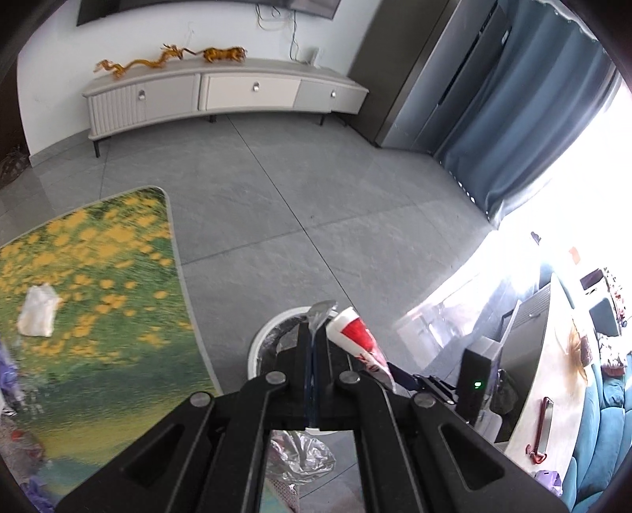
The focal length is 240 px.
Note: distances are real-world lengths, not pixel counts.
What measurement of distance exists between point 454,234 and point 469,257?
0.177 m

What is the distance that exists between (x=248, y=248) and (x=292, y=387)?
0.788m

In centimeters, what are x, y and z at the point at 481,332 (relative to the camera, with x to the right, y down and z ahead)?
(84.7, 33.2, 97.3)

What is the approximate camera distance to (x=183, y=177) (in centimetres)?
91.7

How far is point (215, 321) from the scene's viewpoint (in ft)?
2.133

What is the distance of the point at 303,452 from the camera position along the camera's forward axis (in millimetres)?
155

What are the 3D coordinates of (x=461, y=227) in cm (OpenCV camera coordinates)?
(103.7, -26.6, 144.5)

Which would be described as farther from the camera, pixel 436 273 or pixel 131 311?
pixel 436 273

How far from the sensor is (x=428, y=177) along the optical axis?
1704mm

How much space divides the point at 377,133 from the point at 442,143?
2.803ft

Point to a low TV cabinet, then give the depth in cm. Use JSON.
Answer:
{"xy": [221, 95], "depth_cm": 101.0}

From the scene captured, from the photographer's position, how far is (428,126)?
159.3cm

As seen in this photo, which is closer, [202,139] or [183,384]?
[183,384]

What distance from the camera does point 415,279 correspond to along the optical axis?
3.286 ft

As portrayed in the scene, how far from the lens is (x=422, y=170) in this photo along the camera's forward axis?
173.3 centimetres

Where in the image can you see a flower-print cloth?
(98, 276)

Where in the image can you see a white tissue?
[37, 312]

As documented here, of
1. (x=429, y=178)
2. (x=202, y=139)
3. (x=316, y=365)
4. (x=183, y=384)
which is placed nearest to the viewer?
(x=316, y=365)

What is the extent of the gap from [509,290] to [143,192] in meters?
1.931

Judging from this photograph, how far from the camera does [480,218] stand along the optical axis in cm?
170.1
